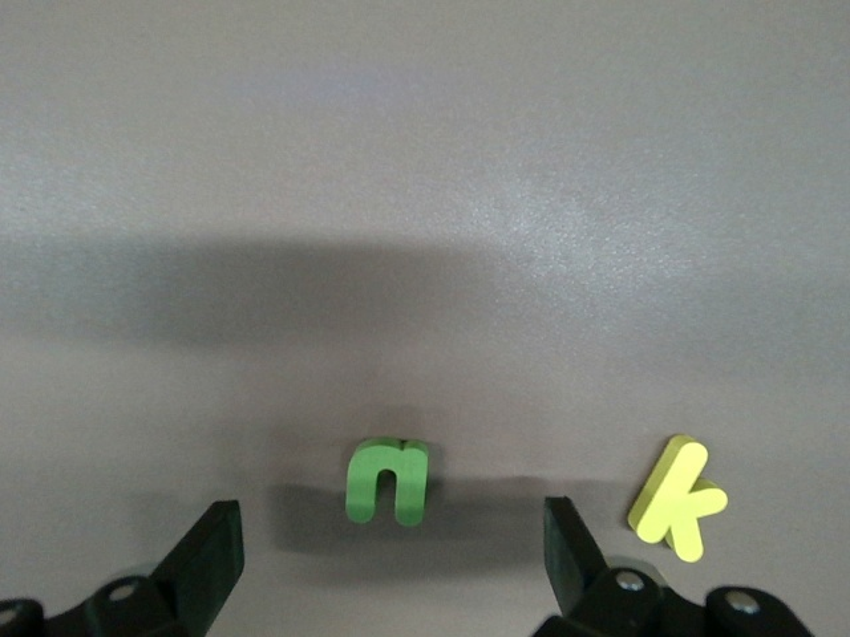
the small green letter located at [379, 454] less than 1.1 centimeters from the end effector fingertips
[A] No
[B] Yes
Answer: [A] No
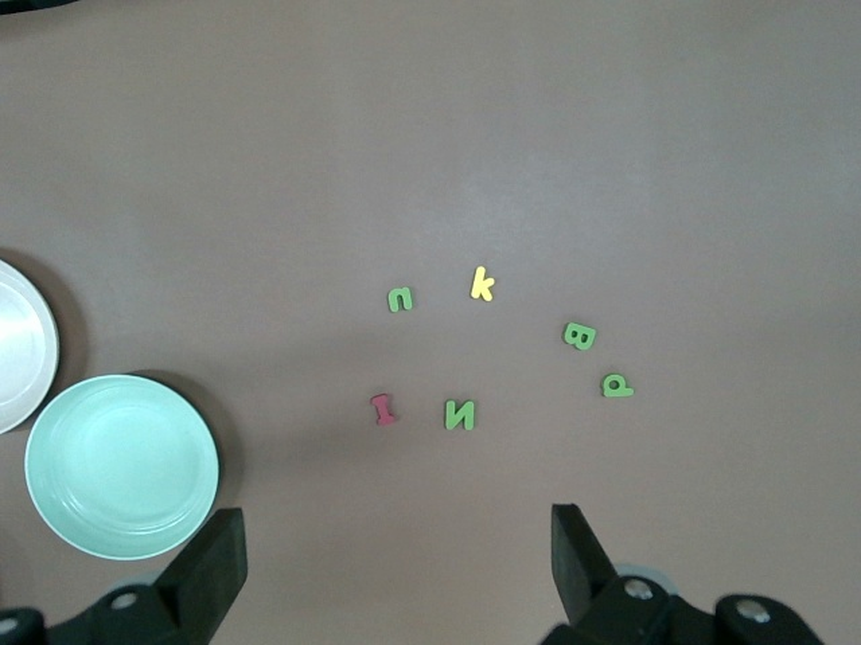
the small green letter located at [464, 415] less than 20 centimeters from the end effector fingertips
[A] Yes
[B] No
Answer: [B] No
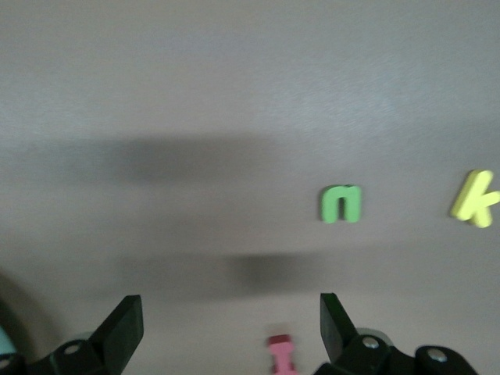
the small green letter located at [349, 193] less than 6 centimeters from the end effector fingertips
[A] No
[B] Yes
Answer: [A] No
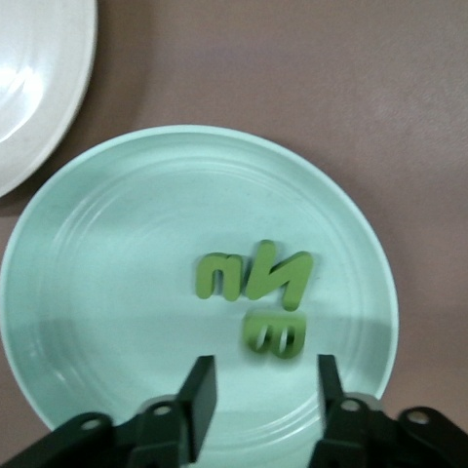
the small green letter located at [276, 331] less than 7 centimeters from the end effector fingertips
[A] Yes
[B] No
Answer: [A] Yes
